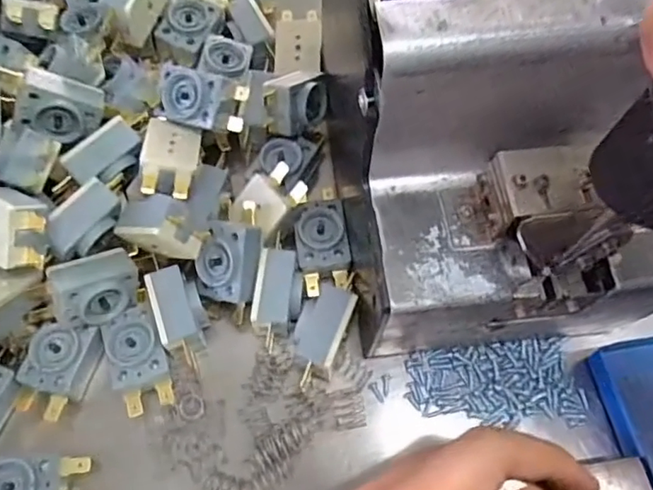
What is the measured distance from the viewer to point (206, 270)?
10.29 inches

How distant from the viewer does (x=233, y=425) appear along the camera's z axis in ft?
0.834

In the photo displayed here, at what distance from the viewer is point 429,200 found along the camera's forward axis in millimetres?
216

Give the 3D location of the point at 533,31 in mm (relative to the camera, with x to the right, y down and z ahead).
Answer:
(61, -63, 168)

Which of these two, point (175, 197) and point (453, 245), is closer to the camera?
point (453, 245)

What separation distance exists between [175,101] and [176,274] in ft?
0.281

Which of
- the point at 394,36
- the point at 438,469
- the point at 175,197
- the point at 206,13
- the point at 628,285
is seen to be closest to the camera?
the point at 394,36

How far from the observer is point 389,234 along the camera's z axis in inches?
8.27

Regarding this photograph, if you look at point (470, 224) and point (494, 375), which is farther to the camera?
point (494, 375)

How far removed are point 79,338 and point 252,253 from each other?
8.9cm

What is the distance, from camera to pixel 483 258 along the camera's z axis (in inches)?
8.18

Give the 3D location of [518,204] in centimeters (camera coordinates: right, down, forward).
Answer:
(6.4, -1.3, 19.0)

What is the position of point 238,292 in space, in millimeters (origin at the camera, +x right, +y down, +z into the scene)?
(-42, 22, 259)

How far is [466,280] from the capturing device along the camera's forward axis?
0.203 metres

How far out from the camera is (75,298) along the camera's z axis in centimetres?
23.7

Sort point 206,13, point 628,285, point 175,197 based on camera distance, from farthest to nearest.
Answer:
point 206,13, point 175,197, point 628,285

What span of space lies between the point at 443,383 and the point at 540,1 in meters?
0.167

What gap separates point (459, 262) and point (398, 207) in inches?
1.20

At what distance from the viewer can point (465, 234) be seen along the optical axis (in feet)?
0.687

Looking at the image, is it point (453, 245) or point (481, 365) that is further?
point (481, 365)

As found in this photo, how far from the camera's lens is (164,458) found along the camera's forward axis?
24.6 centimetres

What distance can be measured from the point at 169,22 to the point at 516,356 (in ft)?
0.834
